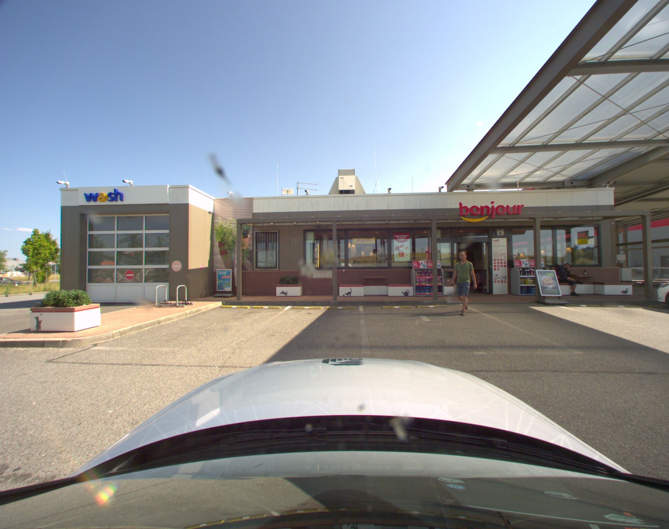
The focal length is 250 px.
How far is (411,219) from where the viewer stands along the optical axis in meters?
9.26

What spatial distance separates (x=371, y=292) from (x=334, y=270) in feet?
6.04

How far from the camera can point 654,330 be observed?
5.27m

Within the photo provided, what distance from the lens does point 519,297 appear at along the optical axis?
9.55 metres

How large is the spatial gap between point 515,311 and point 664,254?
102 feet

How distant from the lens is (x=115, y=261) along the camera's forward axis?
9.94m

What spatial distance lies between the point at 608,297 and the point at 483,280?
389cm

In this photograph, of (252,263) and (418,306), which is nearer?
(418,306)

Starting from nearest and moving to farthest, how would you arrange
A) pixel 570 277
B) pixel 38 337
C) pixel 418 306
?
pixel 38 337
pixel 418 306
pixel 570 277

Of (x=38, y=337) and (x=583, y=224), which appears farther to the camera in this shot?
(x=583, y=224)

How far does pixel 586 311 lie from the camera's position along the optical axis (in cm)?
725

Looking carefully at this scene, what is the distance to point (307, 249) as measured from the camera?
1118cm

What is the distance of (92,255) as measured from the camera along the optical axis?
10.7 m

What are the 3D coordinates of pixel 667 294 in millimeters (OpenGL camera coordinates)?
(9972, -936, -7613)

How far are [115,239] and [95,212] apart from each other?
3.93 ft

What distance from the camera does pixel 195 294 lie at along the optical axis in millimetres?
9942

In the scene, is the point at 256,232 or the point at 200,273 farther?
the point at 256,232

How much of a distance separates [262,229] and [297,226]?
1606mm

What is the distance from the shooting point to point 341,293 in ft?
34.2

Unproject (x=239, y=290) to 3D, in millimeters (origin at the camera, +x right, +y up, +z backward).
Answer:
(-3800, -1044, -9551)

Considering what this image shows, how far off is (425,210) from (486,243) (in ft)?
10.7

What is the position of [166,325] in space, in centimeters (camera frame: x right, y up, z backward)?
(-422, -152, -613)

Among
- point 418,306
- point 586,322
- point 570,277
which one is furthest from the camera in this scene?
point 570,277
